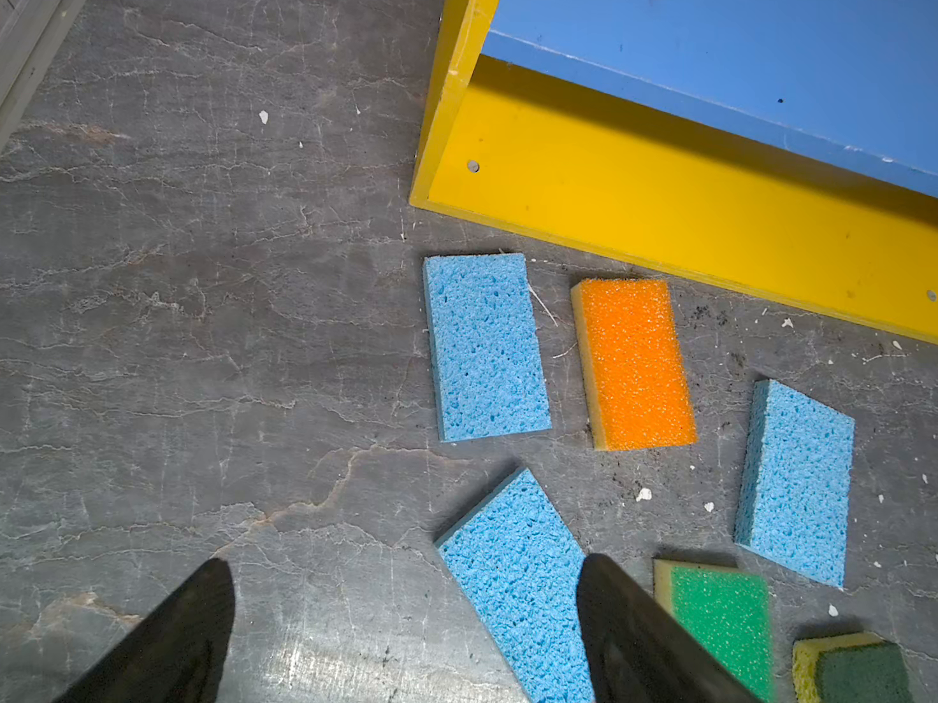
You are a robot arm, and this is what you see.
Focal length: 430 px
If the scourer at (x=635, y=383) were moved to the other side of the light blue sponge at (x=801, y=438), which way would it travel in the picture, left or right?
right

Measuring horizontal pixel position from the image's left edge, is the scourer nearer to that edge than the light blue sponge?
yes

